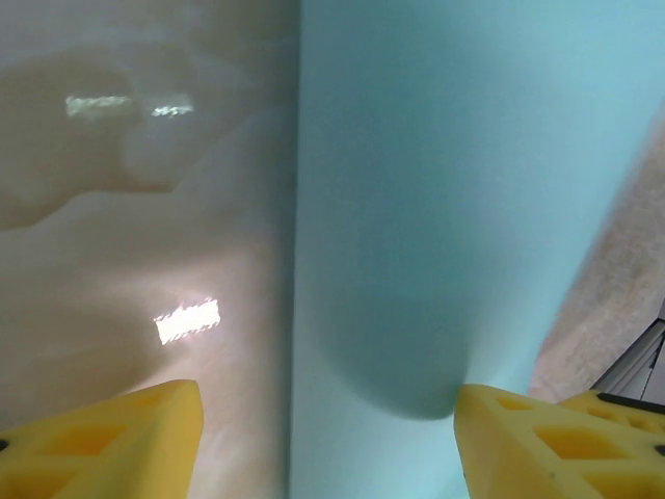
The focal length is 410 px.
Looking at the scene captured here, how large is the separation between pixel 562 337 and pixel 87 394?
306mm

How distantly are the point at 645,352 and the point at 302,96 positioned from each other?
650 millimetres

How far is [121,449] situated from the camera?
2.46 inches

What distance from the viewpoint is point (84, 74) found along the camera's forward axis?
72 millimetres

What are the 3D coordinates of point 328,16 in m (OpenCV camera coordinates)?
(0.001, -0.055, 0.094)

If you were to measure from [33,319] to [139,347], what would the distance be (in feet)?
0.075

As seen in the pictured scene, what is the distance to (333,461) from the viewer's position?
13.8cm

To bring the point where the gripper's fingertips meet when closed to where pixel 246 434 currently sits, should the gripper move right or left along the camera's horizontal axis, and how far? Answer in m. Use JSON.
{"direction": "left", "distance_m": 0.025}

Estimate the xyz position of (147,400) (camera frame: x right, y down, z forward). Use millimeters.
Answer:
(-36, 29, 81)

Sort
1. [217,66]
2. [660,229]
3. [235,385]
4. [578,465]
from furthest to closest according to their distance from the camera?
[660,229], [235,385], [217,66], [578,465]

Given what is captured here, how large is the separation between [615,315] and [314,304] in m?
0.375

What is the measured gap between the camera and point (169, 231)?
0.300 ft

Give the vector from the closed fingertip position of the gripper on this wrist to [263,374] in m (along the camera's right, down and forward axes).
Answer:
(-0.020, 0.002, 0.029)

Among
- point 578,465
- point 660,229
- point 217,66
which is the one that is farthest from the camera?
point 660,229

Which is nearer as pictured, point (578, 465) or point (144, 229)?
point (578, 465)

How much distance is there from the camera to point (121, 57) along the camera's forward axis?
75 millimetres

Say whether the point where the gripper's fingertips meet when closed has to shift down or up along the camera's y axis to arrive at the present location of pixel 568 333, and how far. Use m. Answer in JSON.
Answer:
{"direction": "down", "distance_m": 0.025}

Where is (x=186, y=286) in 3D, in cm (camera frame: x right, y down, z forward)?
(-3.3, 0.8, 9.8)

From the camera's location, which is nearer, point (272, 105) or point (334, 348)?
point (272, 105)

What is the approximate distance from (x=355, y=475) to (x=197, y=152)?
0.382ft

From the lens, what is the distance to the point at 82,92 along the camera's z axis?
7.3 cm

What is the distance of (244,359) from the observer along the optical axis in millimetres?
116

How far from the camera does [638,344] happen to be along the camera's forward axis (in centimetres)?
53.6

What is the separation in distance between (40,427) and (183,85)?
2.69 inches

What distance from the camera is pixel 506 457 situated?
6.9cm

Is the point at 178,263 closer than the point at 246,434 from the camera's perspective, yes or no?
Yes

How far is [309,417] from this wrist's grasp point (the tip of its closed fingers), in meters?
0.045
